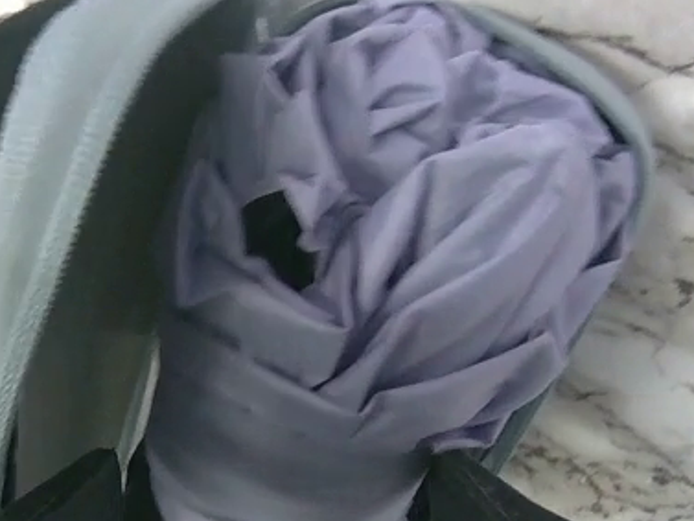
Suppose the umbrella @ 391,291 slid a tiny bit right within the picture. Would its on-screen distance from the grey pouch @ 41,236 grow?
yes

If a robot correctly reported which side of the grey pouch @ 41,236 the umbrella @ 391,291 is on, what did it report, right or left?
right

